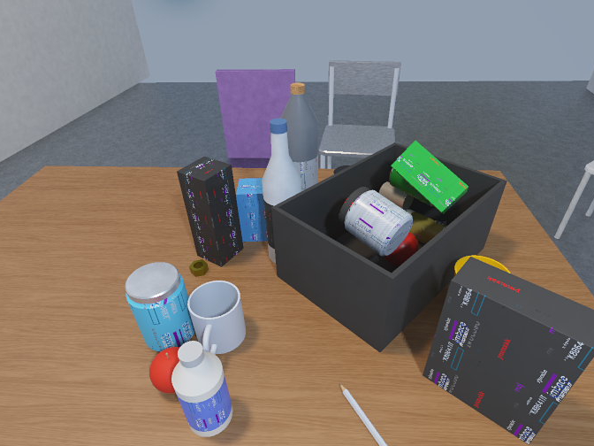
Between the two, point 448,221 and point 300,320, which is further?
point 448,221

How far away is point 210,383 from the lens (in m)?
0.47

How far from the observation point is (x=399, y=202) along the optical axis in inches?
33.17

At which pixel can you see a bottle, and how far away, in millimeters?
(201, 389), 464 millimeters

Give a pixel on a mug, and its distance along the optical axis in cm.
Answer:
(219,327), 59.5 cm

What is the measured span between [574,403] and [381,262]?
38.5 cm

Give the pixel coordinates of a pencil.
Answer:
(367, 422)

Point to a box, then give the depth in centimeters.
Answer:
[211, 209], 72.3 centimeters

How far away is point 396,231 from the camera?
630mm

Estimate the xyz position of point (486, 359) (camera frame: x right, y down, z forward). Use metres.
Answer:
(0.246, 0.177, 0.485)

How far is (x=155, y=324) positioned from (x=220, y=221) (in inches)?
9.49

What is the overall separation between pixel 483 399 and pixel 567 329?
18.1 centimetres

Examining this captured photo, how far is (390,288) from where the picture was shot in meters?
0.54

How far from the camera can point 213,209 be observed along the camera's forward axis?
2.387 feet

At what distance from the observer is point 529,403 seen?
46.8cm

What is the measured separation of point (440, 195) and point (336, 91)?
1.84m

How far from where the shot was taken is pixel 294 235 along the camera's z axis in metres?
0.66

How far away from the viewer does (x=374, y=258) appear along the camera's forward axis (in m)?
0.81

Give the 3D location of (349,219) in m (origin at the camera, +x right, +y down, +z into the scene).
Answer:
(0.094, -0.005, 0.672)

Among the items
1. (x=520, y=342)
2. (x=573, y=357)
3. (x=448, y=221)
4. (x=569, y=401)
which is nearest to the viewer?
(x=573, y=357)

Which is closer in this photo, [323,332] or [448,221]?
[323,332]
